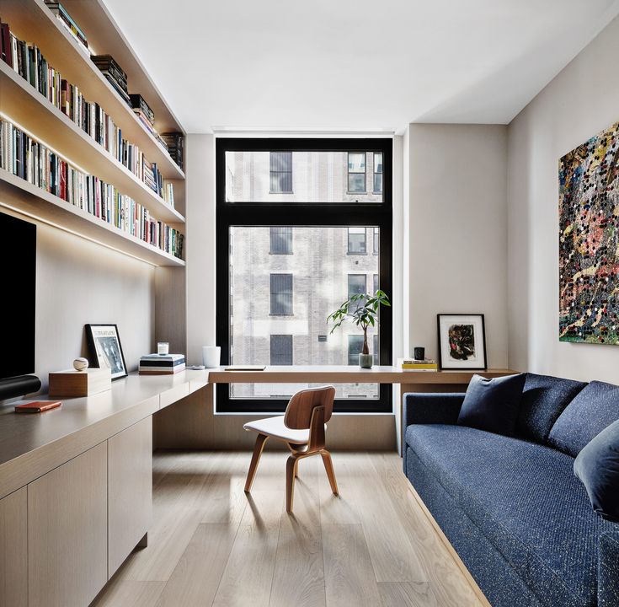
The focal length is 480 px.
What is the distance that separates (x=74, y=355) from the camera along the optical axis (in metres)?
2.65

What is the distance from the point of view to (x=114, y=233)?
259cm

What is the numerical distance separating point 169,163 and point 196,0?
1386 millimetres

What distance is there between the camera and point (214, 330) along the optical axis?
405 centimetres

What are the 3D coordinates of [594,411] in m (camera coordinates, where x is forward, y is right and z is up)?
(2.22, 1.33, -0.50)

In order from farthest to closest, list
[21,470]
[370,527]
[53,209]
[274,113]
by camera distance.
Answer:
1. [274,113]
2. [370,527]
3. [53,209]
4. [21,470]

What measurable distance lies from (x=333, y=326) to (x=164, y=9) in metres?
2.62

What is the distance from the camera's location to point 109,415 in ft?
6.07

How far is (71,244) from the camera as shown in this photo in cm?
258

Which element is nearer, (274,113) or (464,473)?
(464,473)

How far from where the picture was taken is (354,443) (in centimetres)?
401

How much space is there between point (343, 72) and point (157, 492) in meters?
2.94

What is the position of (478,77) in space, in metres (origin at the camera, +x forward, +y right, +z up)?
(3.13, 1.11, 1.49)

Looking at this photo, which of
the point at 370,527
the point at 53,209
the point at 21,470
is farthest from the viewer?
the point at 370,527

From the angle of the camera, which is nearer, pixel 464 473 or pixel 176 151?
pixel 464 473

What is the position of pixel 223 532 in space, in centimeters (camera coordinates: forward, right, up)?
(247, -45, -118)

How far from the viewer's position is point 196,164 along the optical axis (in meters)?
4.07

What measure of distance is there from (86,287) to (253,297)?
5.36ft

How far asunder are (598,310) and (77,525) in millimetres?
2652

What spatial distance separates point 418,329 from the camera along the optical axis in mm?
3881

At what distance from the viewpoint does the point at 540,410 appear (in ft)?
8.65

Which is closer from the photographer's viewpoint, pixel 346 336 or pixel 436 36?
pixel 436 36

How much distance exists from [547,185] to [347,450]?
2.52 meters
